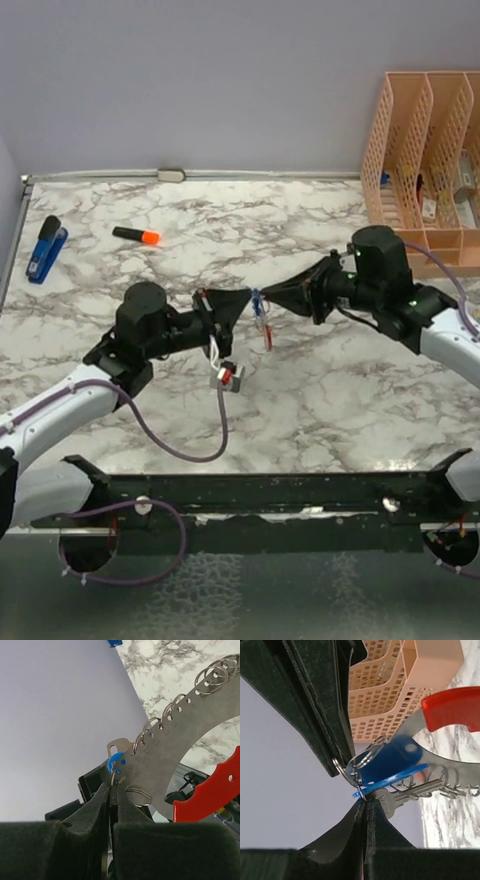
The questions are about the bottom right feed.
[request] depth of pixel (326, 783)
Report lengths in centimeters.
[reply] I'd estimate 67 cm.
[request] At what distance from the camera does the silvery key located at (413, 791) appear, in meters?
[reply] Approximately 0.15 m.
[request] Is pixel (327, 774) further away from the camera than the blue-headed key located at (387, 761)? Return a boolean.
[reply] true
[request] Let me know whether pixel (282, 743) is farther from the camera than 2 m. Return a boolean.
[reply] false
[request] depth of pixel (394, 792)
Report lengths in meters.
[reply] Maybe 0.15 m.
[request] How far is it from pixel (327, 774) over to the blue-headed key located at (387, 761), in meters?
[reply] It comes to 0.55 m.
